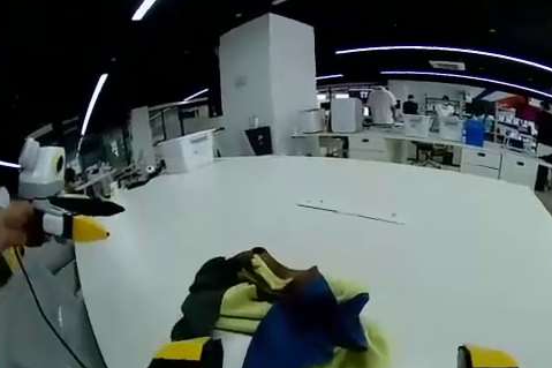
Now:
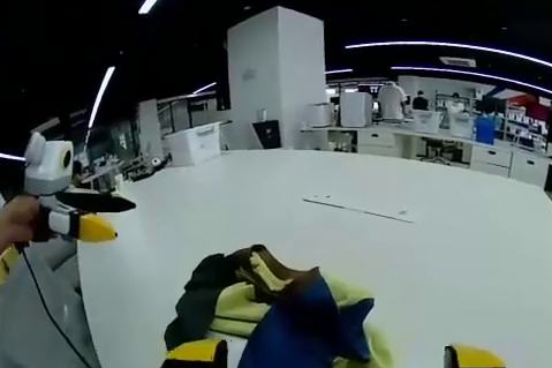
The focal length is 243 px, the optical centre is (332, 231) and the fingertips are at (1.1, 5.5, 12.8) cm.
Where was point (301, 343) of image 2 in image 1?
[303, 336]
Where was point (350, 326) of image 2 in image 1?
[347, 318]
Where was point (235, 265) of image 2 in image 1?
[237, 267]
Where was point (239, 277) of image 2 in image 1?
[241, 278]
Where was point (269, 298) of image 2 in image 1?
[270, 296]
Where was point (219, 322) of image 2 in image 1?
[224, 320]
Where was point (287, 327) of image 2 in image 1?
[290, 322]
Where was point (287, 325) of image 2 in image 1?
[290, 321]
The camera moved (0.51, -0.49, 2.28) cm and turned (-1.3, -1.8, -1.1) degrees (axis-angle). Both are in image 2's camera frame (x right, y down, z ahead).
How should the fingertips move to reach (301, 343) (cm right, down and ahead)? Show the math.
Same point in image 1: (303, 336)
Lens distortion: too large to triangulate
Estimated depth ≈ 21.8 cm
Right of the camera ≈ -3.0 cm
Down from the camera ≈ 10.8 cm
Offset = (right, down, depth) - fingertips = (-3.0, 10.8, 21.8) - (1.1, 5.5, 12.8) = (-4.1, 5.3, 9.0) cm
Is that point where the fingertips would close? no
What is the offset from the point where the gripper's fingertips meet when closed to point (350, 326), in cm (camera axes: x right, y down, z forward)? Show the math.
Same point in image 1: (347, 318)
Lens distortion: small
With the camera's turn undone = (347, 318) rotated by (1.3, 1.8, 1.1) degrees = (353, 312)
Disparity in y = 312 - 326 = -14 px
Pixels from centre = 312 - 231 = 81 px
Depth = (focal length * move down - pixels from centre * move ahead) / disparity = (243 * (-0.49) - 81 * 2.28) / (-14) = (-119.07 - 184.68) / (-14) = -303.75 / (-14) = 21.7 cm
Right of the camera ≈ 1.7 cm
Down from the camera ≈ 8.9 cm
Offset = (right, down, depth) - fingertips = (1.7, 8.9, 21.7) - (1.1, 5.5, 12.8) = (0.6, 3.4, 8.9) cm
Is that point where the fingertips would close? no
